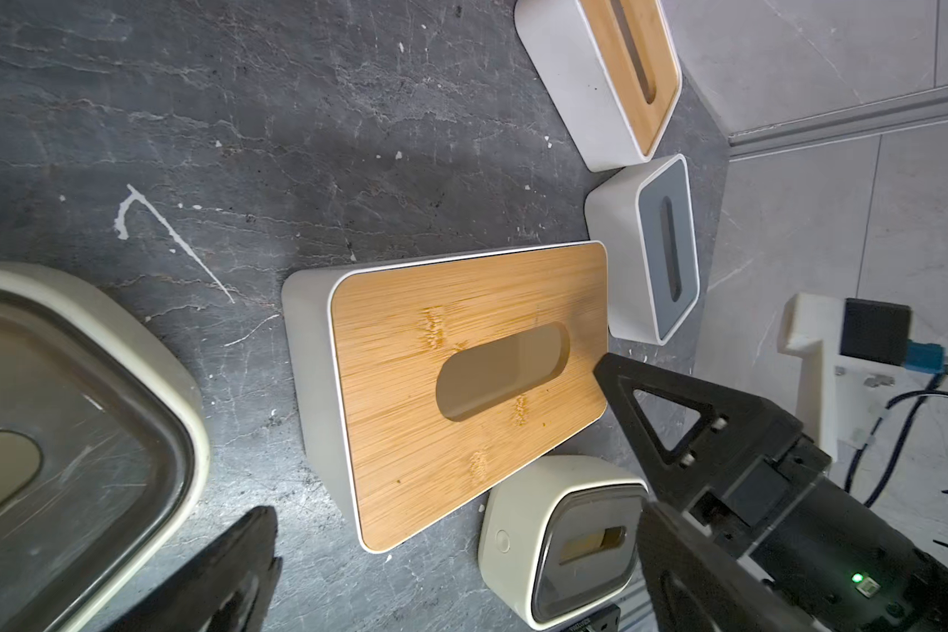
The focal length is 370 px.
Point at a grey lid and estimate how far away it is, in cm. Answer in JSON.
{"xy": [62, 455], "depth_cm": 13.0}
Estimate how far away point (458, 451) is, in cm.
20.3
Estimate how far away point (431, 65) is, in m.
0.280
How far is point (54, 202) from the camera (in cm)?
16.9
